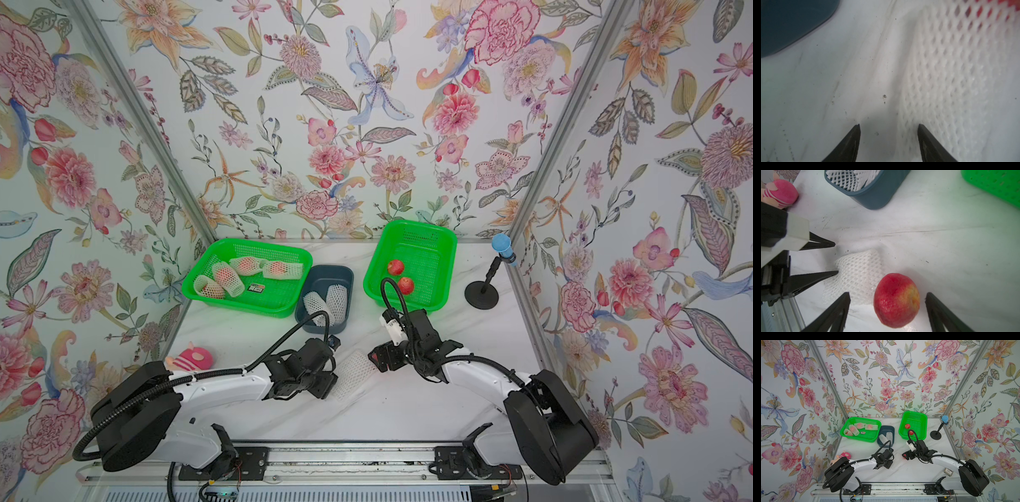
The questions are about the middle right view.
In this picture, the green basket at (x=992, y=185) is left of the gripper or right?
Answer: Right, I think.
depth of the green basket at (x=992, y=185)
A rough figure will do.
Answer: I'd estimate 12 centimeters.
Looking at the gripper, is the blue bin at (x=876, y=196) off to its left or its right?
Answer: The blue bin at (x=876, y=196)? left.
